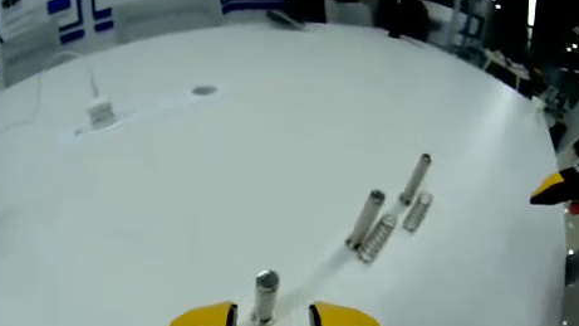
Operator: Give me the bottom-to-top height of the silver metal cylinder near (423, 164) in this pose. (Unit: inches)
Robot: 2.2
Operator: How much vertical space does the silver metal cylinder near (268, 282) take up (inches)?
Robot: 2.2
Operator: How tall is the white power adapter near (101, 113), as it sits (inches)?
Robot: 1.6
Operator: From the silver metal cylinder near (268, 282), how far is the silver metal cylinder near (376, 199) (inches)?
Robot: 3.7
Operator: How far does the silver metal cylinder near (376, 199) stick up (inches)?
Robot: 2.2
